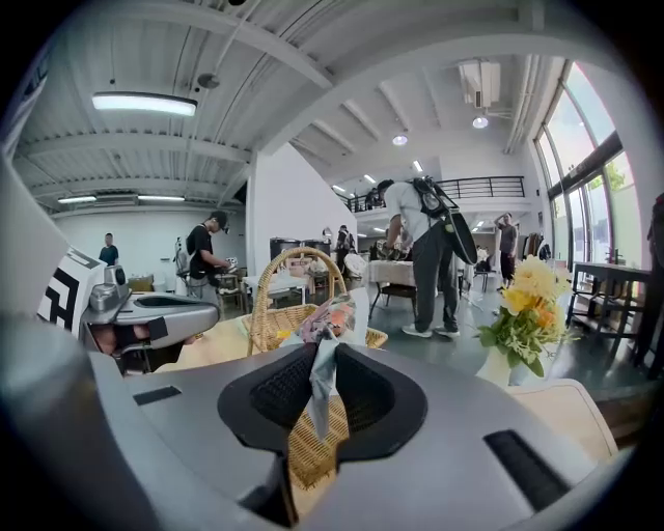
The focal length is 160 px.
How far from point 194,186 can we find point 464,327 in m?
5.388

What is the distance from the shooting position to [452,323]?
117.7cm

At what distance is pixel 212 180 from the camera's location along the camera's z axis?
2858mm

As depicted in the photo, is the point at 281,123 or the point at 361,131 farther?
the point at 361,131

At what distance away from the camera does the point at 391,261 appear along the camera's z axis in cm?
152.9

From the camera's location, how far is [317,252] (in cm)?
23.5

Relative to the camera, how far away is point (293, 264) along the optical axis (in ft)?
7.986

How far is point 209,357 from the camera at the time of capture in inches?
15.82

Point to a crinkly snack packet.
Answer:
(322, 324)

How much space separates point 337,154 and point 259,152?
18.339ft

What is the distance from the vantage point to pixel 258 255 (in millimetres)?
2039

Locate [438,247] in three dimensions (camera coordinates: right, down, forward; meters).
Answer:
(0.823, -0.147, 1.041)

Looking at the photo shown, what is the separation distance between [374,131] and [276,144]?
5.104m

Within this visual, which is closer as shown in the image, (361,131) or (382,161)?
(361,131)

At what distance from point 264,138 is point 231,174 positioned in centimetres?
160.7

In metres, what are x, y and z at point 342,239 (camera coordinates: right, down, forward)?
(0.325, -0.678, 3.779)

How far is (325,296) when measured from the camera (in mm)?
2797

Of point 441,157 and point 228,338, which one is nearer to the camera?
point 228,338
